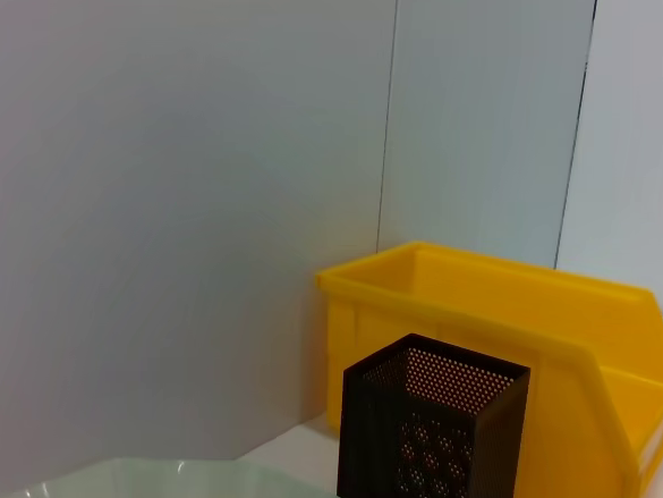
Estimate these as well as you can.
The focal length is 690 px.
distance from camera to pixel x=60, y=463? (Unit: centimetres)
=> 35.1 centimetres.
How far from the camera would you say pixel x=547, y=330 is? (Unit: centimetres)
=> 51.9 centimetres.
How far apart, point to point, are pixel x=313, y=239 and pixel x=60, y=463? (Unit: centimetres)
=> 21.2 centimetres.
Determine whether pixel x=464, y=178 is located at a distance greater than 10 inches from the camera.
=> Yes.
